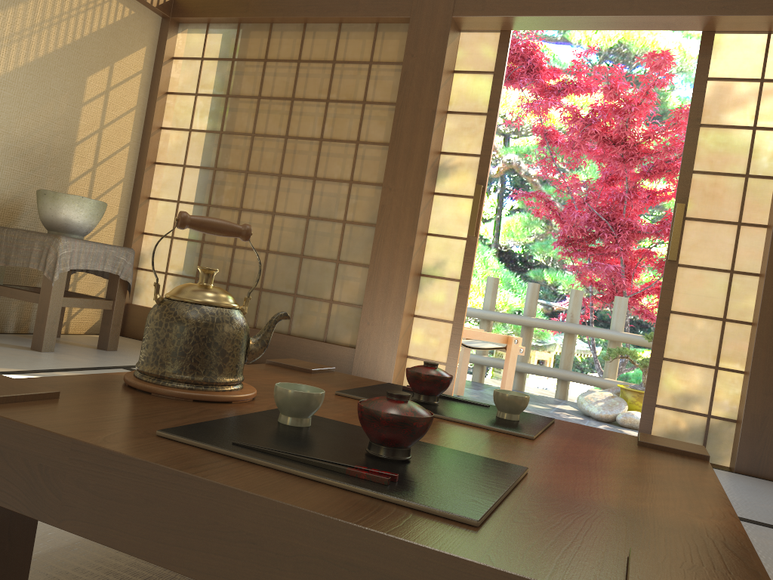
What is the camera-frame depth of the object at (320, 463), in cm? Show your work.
Edges: (234, 445), (398, 479)
True size across the view ≈ 19.3 cm
Apparent size = √((398 − 234)² + (479 − 445)²) = 167 px
Focal length ≈ 670 px
Distance from the camera = focal length × true size / apparent size = 670 × 19.3 / 167 = 77.4 cm
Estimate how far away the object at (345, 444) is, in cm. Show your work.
Edges: (172, 427), (496, 507)
True size across the view ≈ 43.3 cm
Apparent size = √((496 − 172)² + (507 − 427)²) = 334 px
Distance from the camera = focal length × true size / apparent size = 670 × 43.3 / 334 = 86.9 cm
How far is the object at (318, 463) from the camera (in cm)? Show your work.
Edges: (232, 444), (397, 477)
True size across the view ≈ 19.2 cm
Apparent size = √((397 − 232)² + (477 − 444)²) = 168 px
Distance from the camera = focal length × true size / apparent size = 670 × 19.2 / 168 = 76.6 cm
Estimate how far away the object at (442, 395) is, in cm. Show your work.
Edges: (402, 389), (490, 406)
True size across the view ≈ 20.2 cm
Apparent size = √((490 − 402)² + (406 − 389)²) = 90 px
Distance from the camera = focal length × true size / apparent size = 670 × 20.2 / 90 = 150.4 cm
